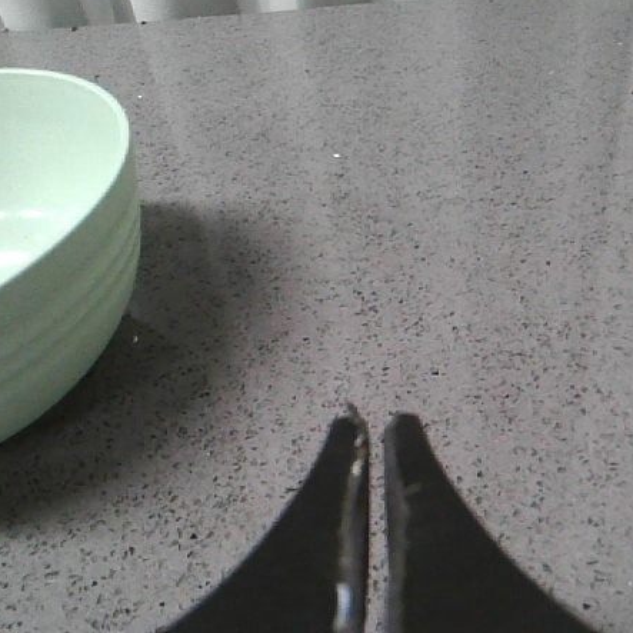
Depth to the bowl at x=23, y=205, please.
34.0 centimeters.
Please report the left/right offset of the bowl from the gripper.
Left: 16.3 centimeters.
